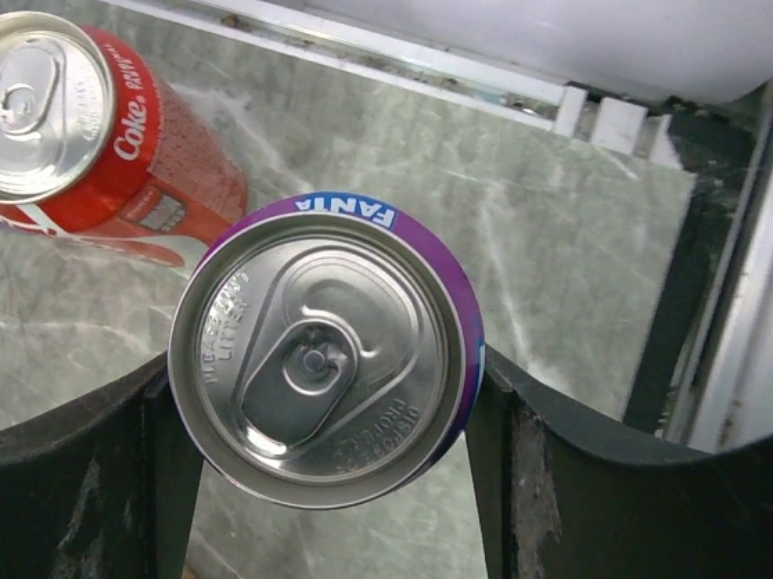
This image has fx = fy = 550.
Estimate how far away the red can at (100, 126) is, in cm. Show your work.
Actual size: about 6.0 cm
Endpoints: (15, 226), (150, 69)
Size in pixels = sqrt((150 - 15)^2 + (226 - 69)^2) = 207 px
Depth = focal length * actual size / size in pixels = 550 * 6.0 / 207 = 15.9 cm
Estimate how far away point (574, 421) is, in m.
0.088
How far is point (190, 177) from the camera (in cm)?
18.4
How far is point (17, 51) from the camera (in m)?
0.148
